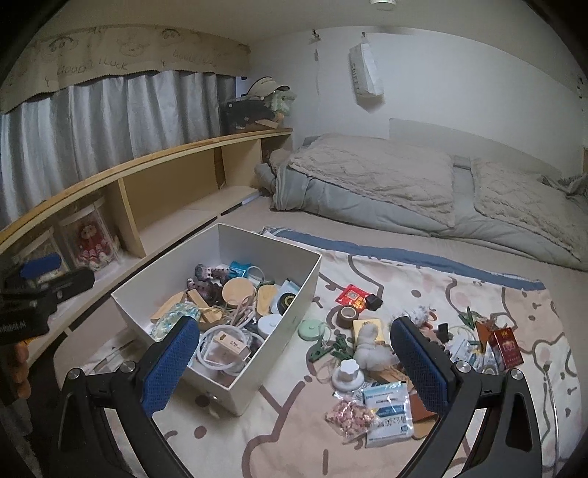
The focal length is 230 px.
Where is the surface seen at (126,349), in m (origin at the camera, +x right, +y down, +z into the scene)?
(-0.312, 0.179, 0.306)

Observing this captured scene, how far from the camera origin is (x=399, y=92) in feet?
2.773

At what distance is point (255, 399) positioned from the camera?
28.4 cm

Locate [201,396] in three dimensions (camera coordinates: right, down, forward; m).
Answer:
(-0.144, 0.218, 0.273)

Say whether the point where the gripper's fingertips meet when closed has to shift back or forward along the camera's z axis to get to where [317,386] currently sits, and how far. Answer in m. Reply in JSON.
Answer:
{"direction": "forward", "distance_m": 0.170}

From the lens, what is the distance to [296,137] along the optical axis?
121.1 centimetres

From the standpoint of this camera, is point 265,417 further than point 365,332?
No

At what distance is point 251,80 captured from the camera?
1.111 metres

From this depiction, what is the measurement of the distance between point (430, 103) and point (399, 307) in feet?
3.416

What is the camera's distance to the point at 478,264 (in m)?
0.552

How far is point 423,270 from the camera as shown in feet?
1.619

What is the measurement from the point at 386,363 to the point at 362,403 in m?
0.068

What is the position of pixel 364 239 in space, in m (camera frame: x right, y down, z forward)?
(0.221, -0.044, 0.713)

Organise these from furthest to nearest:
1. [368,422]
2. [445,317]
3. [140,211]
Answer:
1. [140,211]
2. [445,317]
3. [368,422]

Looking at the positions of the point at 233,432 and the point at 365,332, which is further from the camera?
the point at 365,332

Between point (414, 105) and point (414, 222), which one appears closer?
point (414, 222)

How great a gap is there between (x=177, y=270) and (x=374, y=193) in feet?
2.282

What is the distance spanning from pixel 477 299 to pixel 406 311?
0.735 feet

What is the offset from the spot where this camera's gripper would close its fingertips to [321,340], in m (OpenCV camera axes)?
(0.042, 0.113, 0.238)

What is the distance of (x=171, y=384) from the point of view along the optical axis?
0.073m

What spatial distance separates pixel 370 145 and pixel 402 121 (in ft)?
0.887

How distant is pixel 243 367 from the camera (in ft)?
0.970

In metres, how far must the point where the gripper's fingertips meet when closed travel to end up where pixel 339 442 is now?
0.237

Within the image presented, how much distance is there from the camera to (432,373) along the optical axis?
0.065 metres

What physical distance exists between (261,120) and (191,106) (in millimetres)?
375

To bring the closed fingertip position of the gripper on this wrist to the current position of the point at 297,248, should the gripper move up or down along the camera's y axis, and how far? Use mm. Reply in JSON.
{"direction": "up", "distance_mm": 45}

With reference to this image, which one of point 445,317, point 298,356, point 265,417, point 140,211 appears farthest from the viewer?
point 140,211
